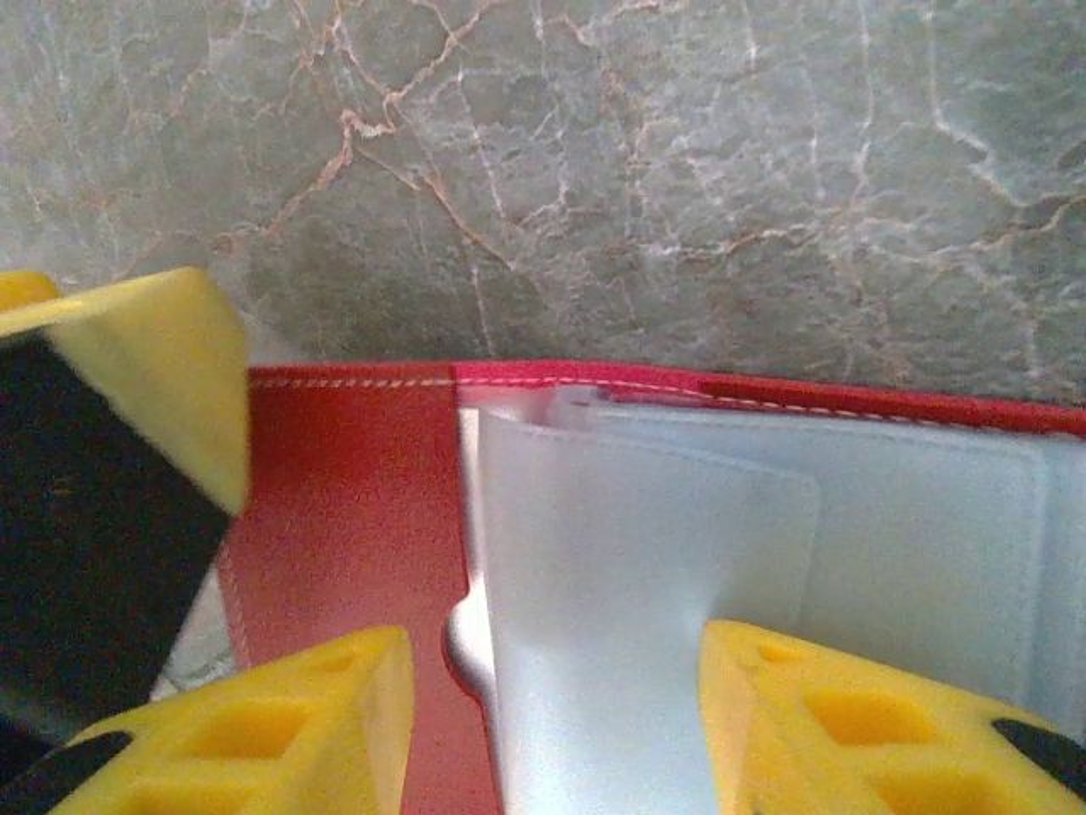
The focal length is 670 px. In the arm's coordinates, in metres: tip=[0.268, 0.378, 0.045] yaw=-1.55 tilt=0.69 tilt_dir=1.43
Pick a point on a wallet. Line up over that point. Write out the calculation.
Wallet: pixel (555, 518)
Spot straight below the gripper: (607, 604)
Offset right in the picture ≈ -0.010 m
Offset up in the picture ≈ 0.012 m
Picture right, in the arm's axes = (cos(yaw), sin(yaw)) = (cos(-1.55), sin(-1.55)) = (0.021, -1.000)
Picture up, in the arm's axes = (-sin(yaw), cos(yaw)) = (1.000, 0.021)
Move = offset right × picture right + offset up × picture up = -0.010 × (0.021, -1.000) + 0.012 × (1.000, 0.021) = (0.012, 0.010) m
Goal = tip + move = (0.268, 0.378) + (0.012, 0.010) = (0.280, 0.388) m
Distance to move = √(0.012² + 0.010²) = 0.016 m
Already lined up (within 0.02 m)? 0.016 < 0.02, so yes
